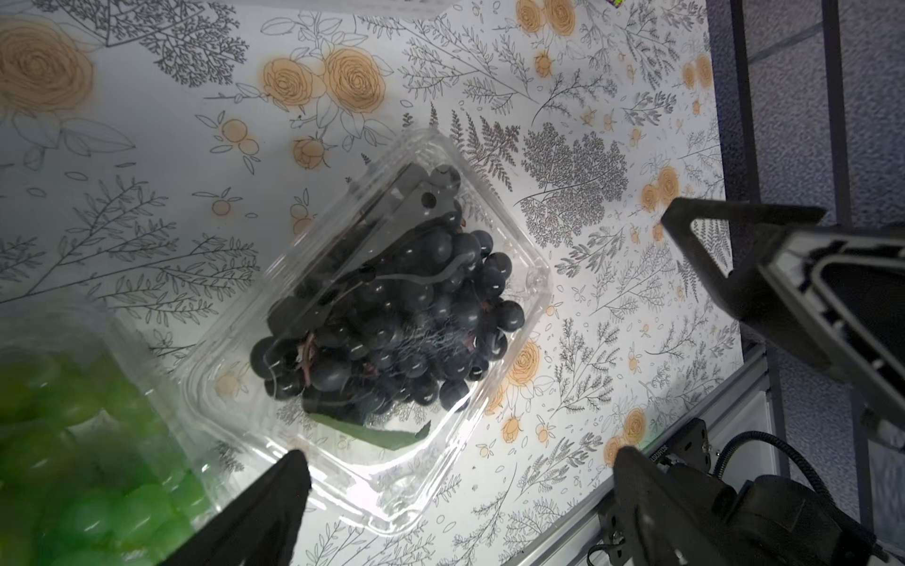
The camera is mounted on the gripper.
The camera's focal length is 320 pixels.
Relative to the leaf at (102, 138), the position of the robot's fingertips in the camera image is lower.
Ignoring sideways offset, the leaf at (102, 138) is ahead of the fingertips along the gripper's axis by 10.7 centimetres.
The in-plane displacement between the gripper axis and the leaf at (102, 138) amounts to 17.5 centimetres to the left and 7.6 centimetres up.
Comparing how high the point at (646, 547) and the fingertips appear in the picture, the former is lower.
